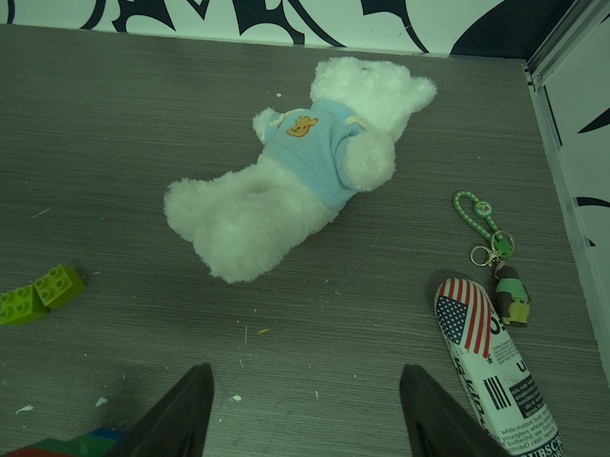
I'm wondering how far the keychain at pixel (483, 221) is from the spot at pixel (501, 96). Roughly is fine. 227 mm.
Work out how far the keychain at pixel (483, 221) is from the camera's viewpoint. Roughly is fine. 324 mm.
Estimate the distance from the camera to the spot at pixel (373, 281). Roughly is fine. 300 mm.
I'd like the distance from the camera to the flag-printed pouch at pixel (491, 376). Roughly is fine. 234 mm.
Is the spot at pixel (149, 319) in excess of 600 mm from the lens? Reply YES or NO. NO.
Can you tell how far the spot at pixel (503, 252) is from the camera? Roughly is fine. 303 mm.
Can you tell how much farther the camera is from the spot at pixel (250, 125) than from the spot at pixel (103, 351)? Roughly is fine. 110 mm.
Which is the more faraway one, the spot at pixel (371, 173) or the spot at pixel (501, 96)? The spot at pixel (501, 96).
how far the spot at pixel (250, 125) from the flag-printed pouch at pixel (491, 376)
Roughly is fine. 407 mm.
